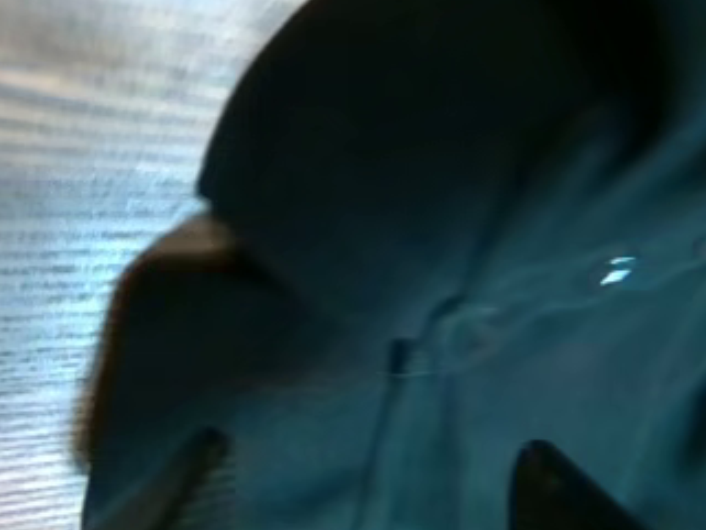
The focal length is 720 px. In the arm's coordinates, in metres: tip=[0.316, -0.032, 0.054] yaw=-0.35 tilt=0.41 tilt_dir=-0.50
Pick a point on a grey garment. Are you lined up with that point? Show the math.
Grey garment: at (696, 89)
Where the gripper would land: (257, 248)
Gap right in the picture ≈ 0.093 m
Gap up in the picture ≈ 0.025 m
Picture right, in the arm's axes = (cos(yaw), sin(yaw)) = (cos(-0.35), sin(-0.35)) = (0.939, -0.343)
Picture up, in the arm's axes = (-sin(yaw), cos(yaw)) = (0.343, 0.939)
Move = gap right × picture right + gap up × picture up = 0.093 × (0.939, -0.343) + 0.025 × (0.343, 0.939) = (0.096, -0.008) m
Target = tip + move = (0.316, -0.032) + (0.096, -0.008) = (0.412, -0.040) m
Length of the move = √(0.096² + (-0.008)²) = 0.096 m
Lined up (within 0.02 m)? 0.096 ≥ 0.02, so no
